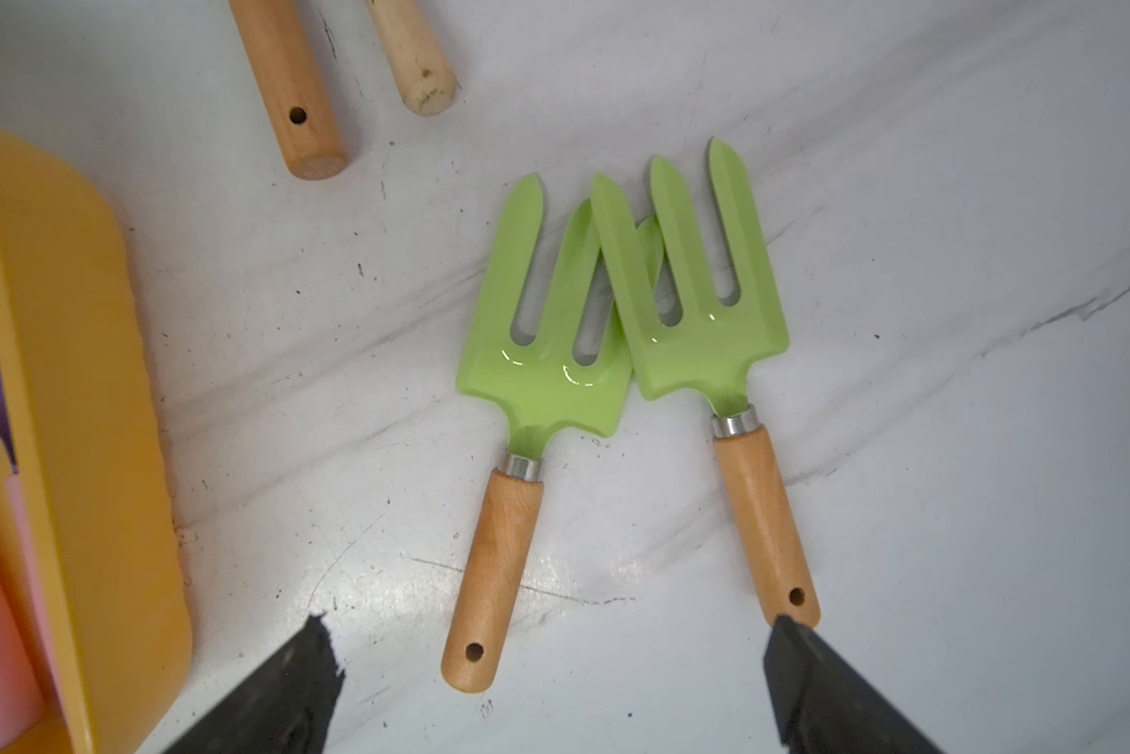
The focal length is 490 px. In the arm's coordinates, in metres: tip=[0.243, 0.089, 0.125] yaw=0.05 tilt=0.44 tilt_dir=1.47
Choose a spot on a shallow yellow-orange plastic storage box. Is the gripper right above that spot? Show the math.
Shallow yellow-orange plastic storage box: at (48, 234)
Where the gripper would land: (545, 502)
Gap right in the image ≈ -0.148 m
Gap up in the image ≈ 0.086 m
Image right, in the arm's axes = (cos(yaw), sin(yaw)) = (cos(0.05), sin(0.05)) = (0.999, 0.050)
Image up, in the arm's axes = (-sin(yaw), cos(yaw)) = (-0.050, 0.999)
Move = gap right × image right + gap up × image up = -0.148 × (0.999, 0.050) + 0.086 × (-0.050, 0.999) = (-0.152, 0.079) m
New position = tip + move = (0.243, 0.089) + (-0.152, 0.079) = (0.091, 0.168) m
Distance to move = √((-0.152)² + 0.079²) = 0.171 m
Lined up (within 0.02 m)? 0.171 ≥ 0.02, so no
